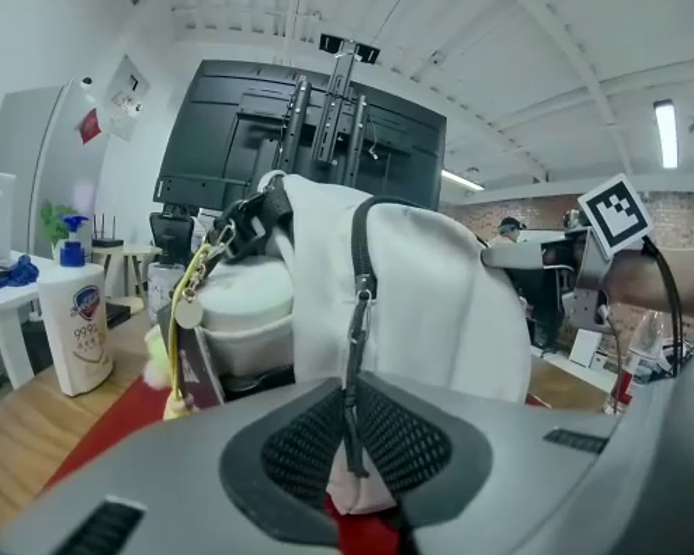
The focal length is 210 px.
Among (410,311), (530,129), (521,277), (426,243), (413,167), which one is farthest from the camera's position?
(530,129)

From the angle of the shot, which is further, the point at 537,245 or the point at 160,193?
the point at 160,193

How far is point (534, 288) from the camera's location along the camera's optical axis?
8.43 inches

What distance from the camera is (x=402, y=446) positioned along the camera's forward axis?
7.5cm

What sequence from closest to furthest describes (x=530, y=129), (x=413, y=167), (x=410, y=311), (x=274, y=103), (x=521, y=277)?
(x=410, y=311)
(x=521, y=277)
(x=274, y=103)
(x=413, y=167)
(x=530, y=129)

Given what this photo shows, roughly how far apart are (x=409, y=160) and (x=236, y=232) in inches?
36.17

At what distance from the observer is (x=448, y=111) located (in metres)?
2.075

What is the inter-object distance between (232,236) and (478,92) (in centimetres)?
311.8

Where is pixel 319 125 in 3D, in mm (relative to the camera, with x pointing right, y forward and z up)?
(-98, 645, 534)

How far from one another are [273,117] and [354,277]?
0.782m

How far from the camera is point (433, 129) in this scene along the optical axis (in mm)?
847

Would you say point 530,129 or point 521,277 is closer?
point 521,277

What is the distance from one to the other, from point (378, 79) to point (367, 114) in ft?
6.418

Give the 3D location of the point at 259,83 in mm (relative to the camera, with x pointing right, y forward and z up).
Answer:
(-366, 647, 794)

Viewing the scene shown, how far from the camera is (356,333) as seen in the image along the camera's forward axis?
4.88 inches

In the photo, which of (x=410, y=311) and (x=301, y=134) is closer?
(x=410, y=311)

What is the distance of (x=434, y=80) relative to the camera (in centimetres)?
177.0

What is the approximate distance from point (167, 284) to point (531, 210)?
5.017m

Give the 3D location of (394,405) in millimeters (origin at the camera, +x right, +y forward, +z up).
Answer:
(20, 82, -55)

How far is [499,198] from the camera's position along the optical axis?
3.792 m

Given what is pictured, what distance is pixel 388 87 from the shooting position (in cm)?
187.6

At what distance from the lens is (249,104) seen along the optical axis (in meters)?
0.591

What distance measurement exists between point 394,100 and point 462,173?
150.79 inches
